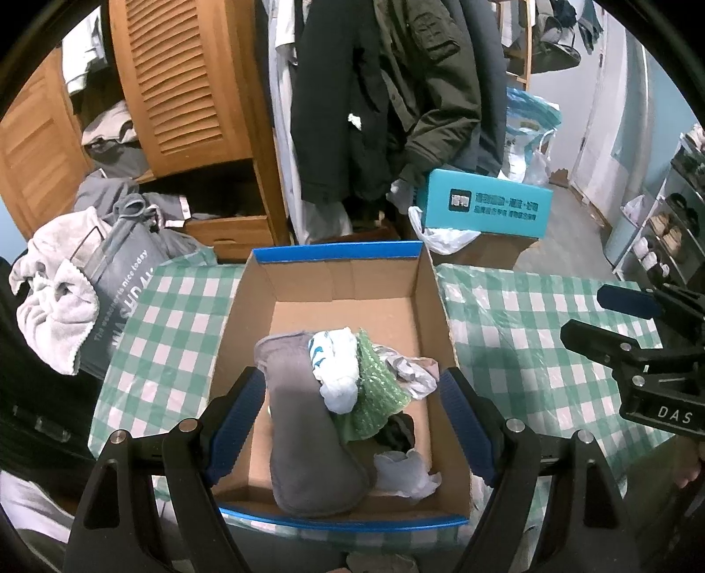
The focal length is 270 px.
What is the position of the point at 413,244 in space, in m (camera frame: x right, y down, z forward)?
(0.077, -0.064, 0.320)

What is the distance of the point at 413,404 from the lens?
31.0 centimetres

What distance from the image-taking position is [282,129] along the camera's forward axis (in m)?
0.550

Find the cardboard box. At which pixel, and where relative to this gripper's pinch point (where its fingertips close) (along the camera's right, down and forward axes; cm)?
[339,282], offset (-1.5, -5.5, 25.0)

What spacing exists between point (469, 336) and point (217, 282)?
0.425 meters

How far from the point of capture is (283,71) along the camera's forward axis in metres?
0.441

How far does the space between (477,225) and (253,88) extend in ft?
2.195

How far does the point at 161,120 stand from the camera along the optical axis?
1.625 ft

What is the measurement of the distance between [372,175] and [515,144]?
1.210ft

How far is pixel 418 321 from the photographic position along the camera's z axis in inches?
14.57

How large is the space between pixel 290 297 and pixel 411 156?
0.392 m

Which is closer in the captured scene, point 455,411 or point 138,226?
point 455,411

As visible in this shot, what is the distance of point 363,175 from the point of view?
0.580 m

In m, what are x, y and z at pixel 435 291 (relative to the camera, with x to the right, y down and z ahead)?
(0.092, -0.007, 0.281)

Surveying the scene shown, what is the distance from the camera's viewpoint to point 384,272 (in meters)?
0.361

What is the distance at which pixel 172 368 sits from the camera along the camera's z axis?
1.160 ft

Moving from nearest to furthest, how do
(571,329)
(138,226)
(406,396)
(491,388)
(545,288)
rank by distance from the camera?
(571,329)
(406,396)
(491,388)
(545,288)
(138,226)
